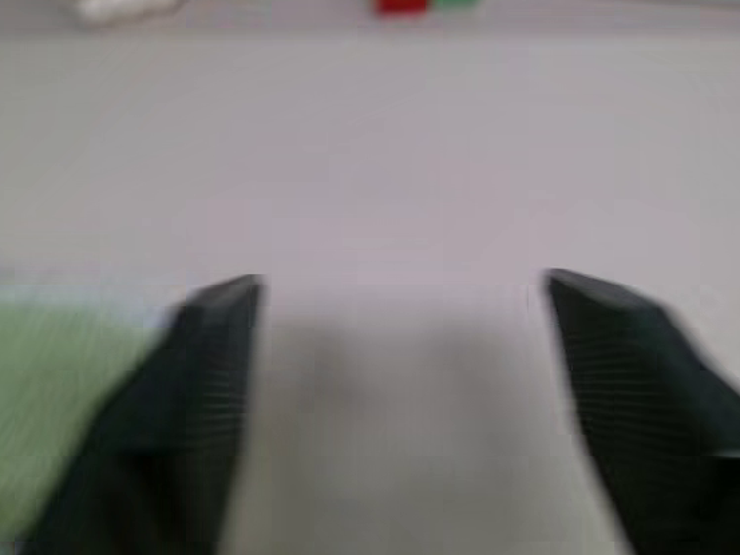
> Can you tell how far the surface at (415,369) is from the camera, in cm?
13
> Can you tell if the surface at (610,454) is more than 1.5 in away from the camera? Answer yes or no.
Yes
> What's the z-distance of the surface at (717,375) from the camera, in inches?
3
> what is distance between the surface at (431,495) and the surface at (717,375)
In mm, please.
56
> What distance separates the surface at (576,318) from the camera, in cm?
9
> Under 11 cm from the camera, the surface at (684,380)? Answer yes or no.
Yes
